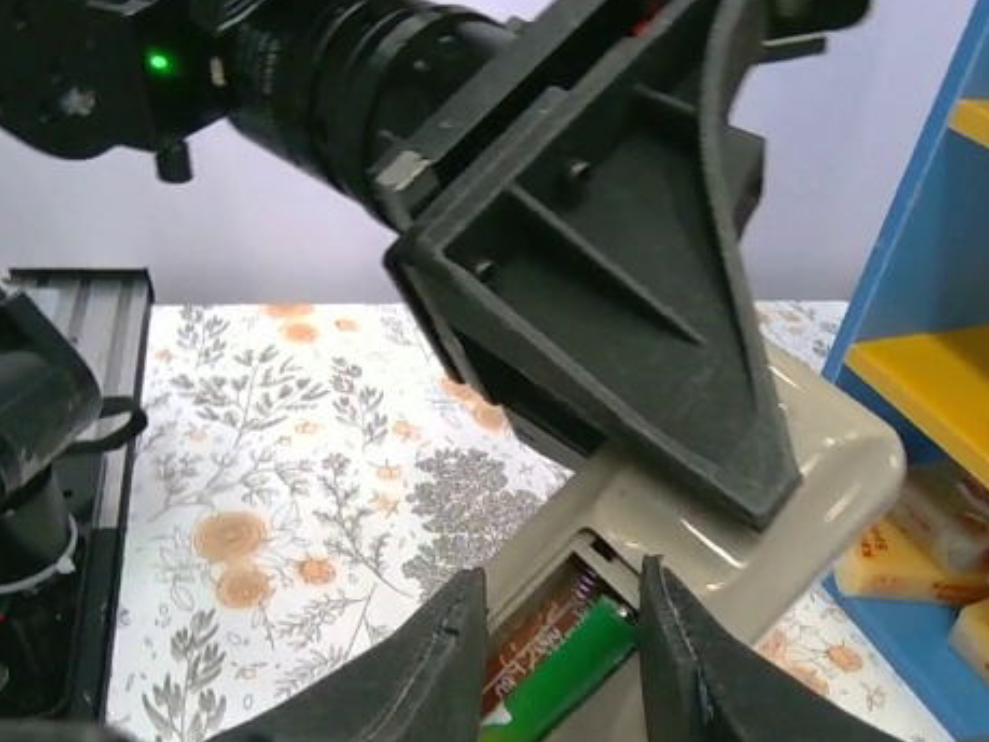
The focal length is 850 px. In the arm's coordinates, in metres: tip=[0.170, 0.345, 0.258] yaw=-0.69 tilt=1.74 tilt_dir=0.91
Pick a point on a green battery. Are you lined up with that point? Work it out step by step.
Green battery: pixel (600, 641)
Going straight down, the gripper lands at: (557, 610)
Offset right in the image ≈ 0.008 m
Offset up in the image ≈ -0.006 m
Image right, in the arm's axes = (cos(yaw), sin(yaw)) = (cos(-0.69), sin(-0.69)) = (0.771, -0.637)
Image up, in the arm's axes = (-sin(yaw), cos(yaw)) = (0.637, 0.771)
Move = offset right × image right + offset up × image up = 0.008 × (0.771, -0.637) + (-0.006) × (0.637, 0.771) = (0.002, -0.010) m
Target = tip + move = (0.170, 0.345) + (0.002, -0.010) = (0.172, 0.335) m
Distance to move = √(0.002² + (-0.010)²) = 0.010 m
Lined up (within 0.02 m)? 0.010 < 0.02, so yes
